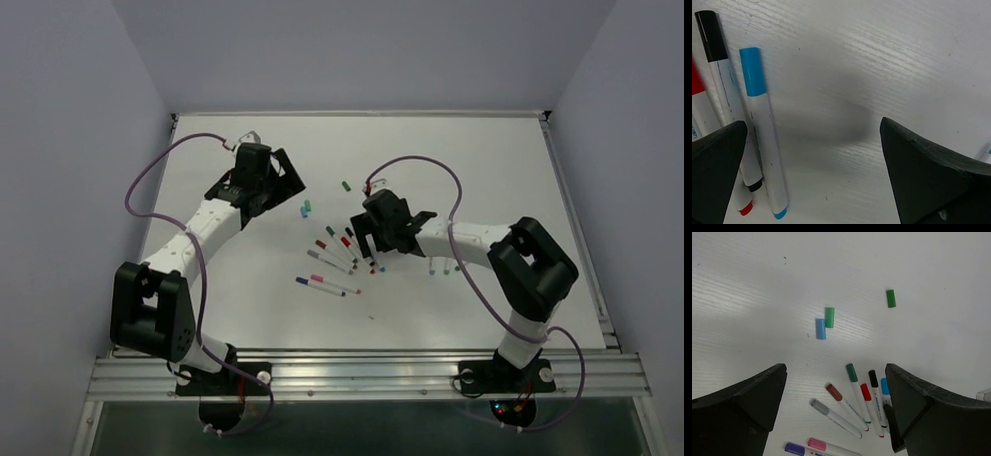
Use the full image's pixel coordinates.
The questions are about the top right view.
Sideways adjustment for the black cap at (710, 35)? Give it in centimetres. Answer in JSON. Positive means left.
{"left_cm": 6.2}

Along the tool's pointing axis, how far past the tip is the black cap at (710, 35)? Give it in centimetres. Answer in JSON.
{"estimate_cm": 3.9}

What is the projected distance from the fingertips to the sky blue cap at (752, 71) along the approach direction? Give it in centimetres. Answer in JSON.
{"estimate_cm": 2.6}

